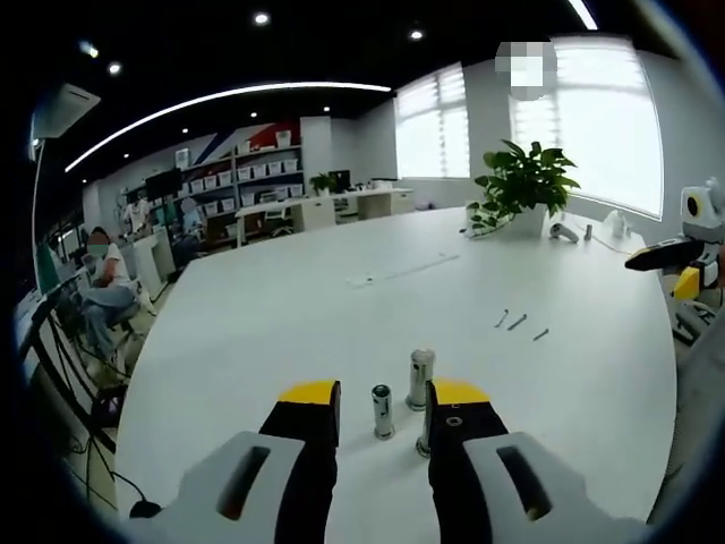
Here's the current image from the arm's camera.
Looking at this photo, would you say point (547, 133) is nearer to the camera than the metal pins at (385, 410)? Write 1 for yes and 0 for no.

0

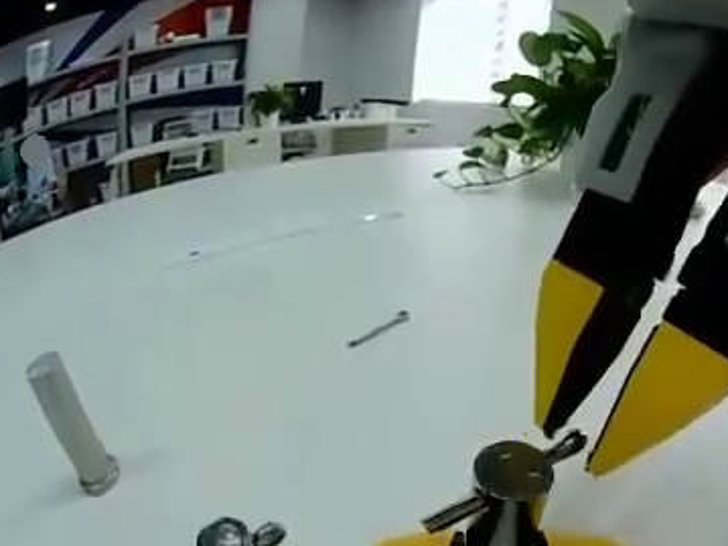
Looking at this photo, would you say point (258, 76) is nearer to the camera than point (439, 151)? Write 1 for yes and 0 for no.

0

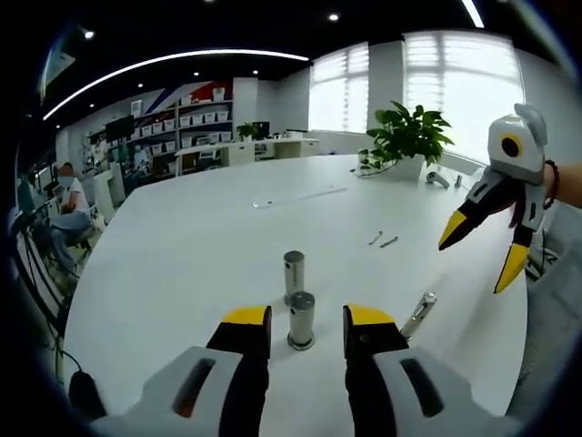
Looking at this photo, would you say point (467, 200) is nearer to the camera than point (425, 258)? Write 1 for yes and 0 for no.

1

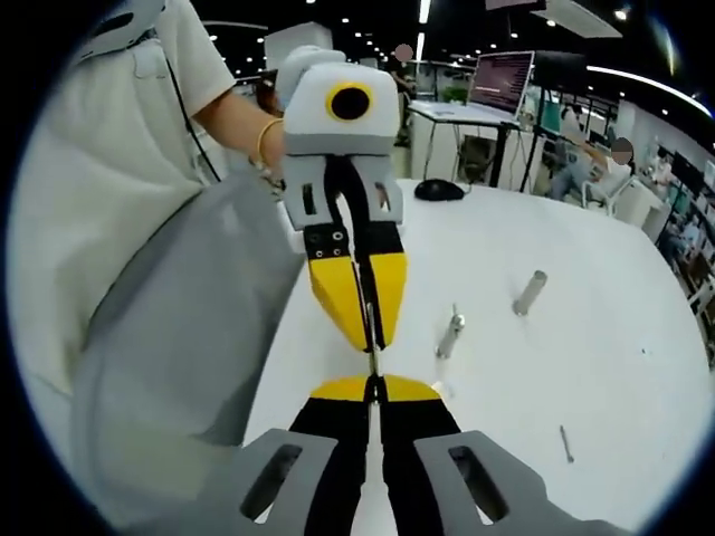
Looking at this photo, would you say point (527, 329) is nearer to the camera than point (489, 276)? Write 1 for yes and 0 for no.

1

